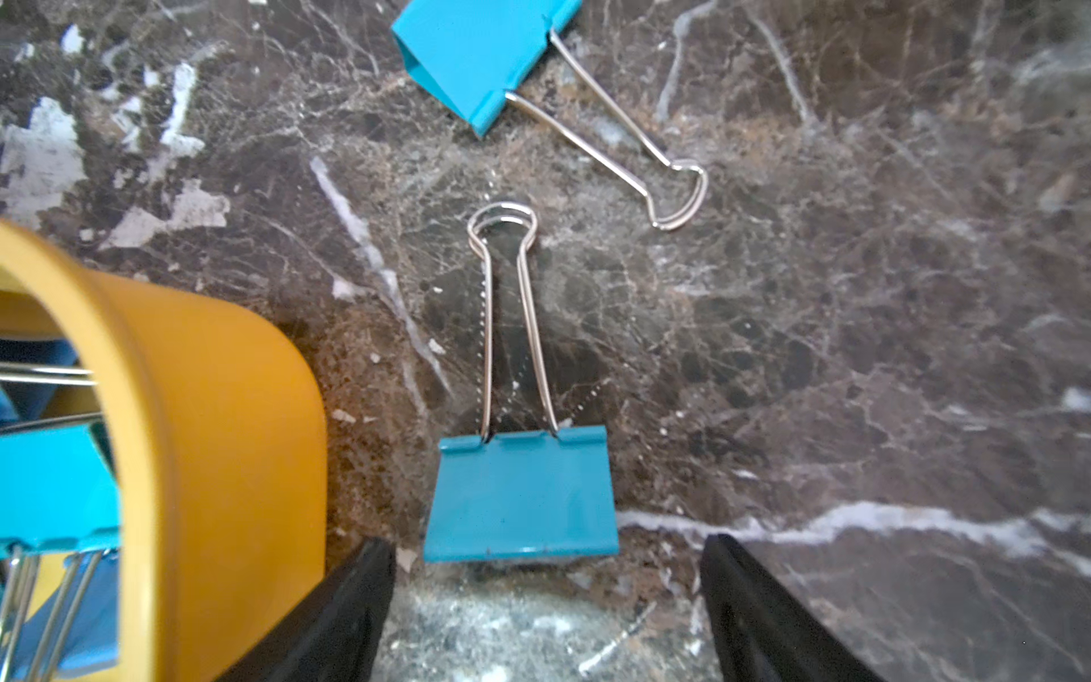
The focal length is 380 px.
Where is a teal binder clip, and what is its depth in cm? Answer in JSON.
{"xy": [524, 489], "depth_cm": 10.5}
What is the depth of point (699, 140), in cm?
11.8
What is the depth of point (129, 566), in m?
0.059
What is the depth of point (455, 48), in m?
0.107
